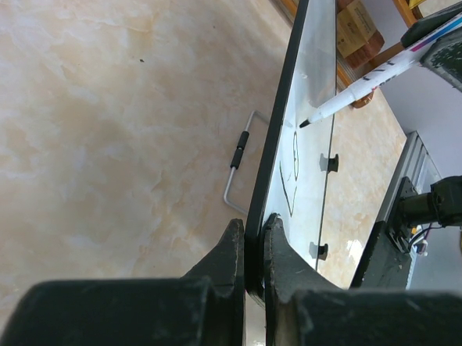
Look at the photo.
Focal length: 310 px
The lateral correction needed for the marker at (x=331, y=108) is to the right.
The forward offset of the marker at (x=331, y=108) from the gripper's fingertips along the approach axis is 7cm.
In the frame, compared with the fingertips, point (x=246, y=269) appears lower.
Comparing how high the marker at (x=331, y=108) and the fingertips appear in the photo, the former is higher.
